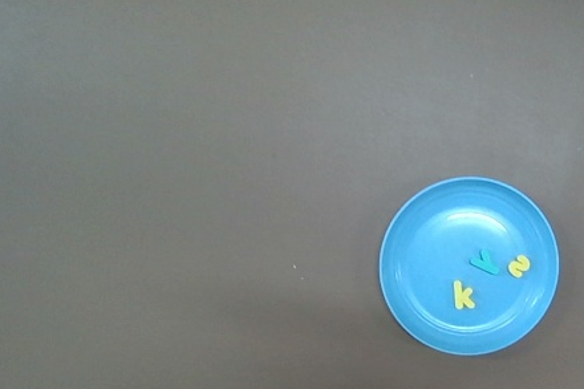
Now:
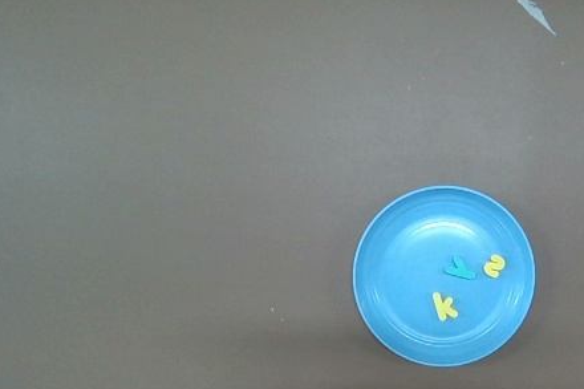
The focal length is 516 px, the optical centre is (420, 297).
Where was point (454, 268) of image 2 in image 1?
[480, 261]
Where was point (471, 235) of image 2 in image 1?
[503, 232]
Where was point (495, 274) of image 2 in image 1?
[518, 274]
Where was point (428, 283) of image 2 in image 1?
[451, 270]
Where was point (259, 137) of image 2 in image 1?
[315, 95]
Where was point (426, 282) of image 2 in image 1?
[450, 269]
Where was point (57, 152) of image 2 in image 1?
[112, 69]
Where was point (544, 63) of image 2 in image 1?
out of view
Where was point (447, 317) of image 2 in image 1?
[464, 307]
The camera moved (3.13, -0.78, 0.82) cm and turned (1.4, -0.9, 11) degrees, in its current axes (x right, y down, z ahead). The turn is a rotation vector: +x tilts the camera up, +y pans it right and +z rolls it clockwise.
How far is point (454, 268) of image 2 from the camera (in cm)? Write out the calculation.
Same point in image 1: (480, 261)
Lens distortion: small
Without the rotation = (480, 261) rotated by (-1.4, 0.9, -11) degrees = (481, 262)
Shift in x = 481 - 454 = 27 px
Pixels from centre = 481 - 420 = 61 px
Depth = (focal length * move right - pixels from centre * move ahead) / shift = (516 * 3.13 - 61 * 0.82) / 27 = (1615.08 - 50.02) / 27 = 1565.06 / 27 = 58.0 cm
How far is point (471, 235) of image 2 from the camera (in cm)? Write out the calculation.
Same point in image 1: (503, 232)
Lens distortion: small
Without the rotation = (503, 232) rotated by (-1.4, 0.9, -11) degrees = (498, 229)
Shift in x = 498 - 471 = 27 px
Pixels from centre = 498 - 420 = 78 px
Depth = (focal length * move right - pixels from centre * move ahead) / shift = (516 * 3.13 - 78 * 0.82) / 27 = (1615.08 - 63.96) / 27 = 1551.12 / 27 = 57.4 cm
